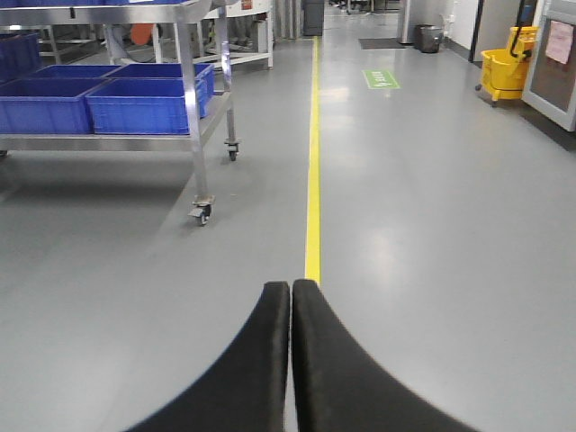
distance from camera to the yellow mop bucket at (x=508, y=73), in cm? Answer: 328.9 cm from the camera.
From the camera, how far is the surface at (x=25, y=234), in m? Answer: Approximately 1.925 m.
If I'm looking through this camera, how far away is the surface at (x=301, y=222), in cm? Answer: Approximately 196.5 cm.
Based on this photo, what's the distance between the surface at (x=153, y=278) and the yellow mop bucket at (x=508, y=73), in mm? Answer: Straight line: 2953 mm.
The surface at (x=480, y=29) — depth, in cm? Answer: 470.0 cm or so.
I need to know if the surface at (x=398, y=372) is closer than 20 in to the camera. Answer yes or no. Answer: no
